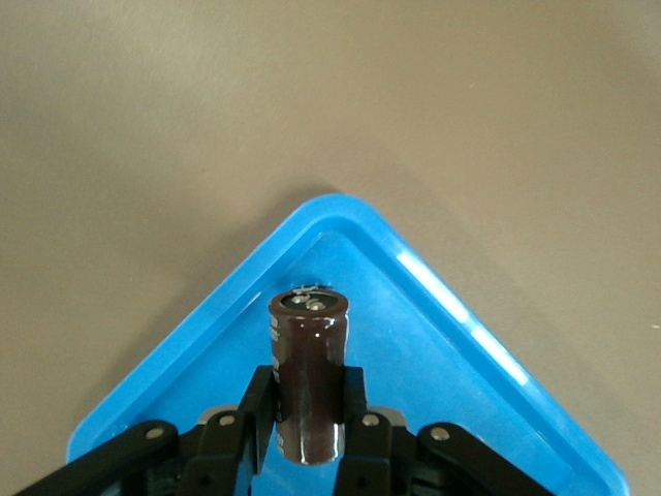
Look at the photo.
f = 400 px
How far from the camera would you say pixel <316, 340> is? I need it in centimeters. approx. 14.0 cm
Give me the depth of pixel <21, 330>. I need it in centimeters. approx. 27.2 cm
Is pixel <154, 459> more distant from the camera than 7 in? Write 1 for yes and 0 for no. 0
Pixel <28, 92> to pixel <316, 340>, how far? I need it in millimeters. approx. 261 mm
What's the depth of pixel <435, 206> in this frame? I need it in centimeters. approx. 28.4 cm
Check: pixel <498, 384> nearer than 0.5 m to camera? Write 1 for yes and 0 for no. 1
